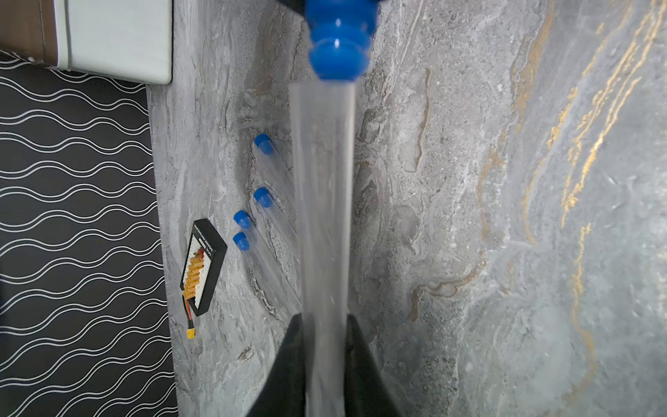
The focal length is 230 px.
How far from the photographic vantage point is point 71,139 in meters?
0.43

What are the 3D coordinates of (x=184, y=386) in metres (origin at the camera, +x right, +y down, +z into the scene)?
(-0.306, 0.376, 0.493)

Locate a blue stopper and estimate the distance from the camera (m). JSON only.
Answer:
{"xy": [263, 196], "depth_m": 0.265}

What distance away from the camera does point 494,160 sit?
147mm

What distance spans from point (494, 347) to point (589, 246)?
0.08m

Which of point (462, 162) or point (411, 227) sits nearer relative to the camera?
point (462, 162)

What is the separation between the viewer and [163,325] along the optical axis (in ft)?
1.78

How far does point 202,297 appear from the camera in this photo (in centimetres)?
37.1

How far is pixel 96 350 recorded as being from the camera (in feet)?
1.50

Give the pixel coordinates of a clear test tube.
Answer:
(323, 202)

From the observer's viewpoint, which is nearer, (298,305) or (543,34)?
(543,34)

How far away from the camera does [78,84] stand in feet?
1.45

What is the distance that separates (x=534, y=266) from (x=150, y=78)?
0.53 metres

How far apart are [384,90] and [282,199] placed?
0.15 meters

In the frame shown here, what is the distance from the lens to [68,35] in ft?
0.96

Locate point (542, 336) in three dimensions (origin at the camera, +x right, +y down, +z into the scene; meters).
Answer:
(0.128, 0.079, 0.140)

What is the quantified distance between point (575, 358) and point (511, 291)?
0.04m

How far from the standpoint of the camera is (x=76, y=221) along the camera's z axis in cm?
43.9
